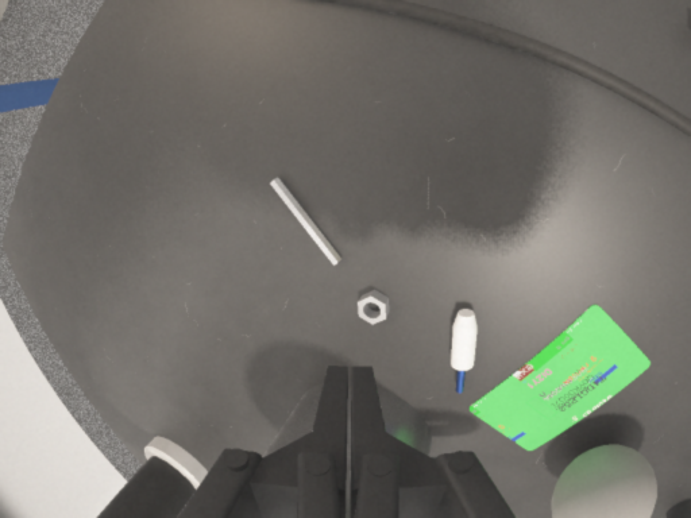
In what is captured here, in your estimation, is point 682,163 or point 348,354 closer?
point 682,163

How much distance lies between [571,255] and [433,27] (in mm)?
105

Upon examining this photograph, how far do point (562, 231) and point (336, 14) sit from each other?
0.412 ft

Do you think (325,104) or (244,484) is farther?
(325,104)

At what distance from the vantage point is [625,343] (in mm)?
129

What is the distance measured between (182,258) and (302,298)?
81 mm

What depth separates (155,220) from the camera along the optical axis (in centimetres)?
19.8

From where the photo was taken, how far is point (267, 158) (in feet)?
0.515

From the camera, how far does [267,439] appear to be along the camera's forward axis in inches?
9.62

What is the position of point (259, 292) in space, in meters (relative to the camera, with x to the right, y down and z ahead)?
(-0.046, 0.018, 0.188)

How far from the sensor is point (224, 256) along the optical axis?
7.40 inches

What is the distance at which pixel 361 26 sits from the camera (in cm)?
12.1

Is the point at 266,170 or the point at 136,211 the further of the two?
the point at 136,211

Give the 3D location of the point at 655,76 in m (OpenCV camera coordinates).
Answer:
(0.117, -0.069, 0.088)

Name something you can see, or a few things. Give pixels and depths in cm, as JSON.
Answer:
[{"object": "nut", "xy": [371, 313], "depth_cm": 16.6}, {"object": "card", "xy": [563, 381], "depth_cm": 14.7}, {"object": "ball", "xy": [606, 486], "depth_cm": 11.4}, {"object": "plug", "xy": [463, 344], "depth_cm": 14.7}]

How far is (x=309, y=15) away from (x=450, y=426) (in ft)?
0.708

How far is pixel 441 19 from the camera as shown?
106mm

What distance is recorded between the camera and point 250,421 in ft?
0.795
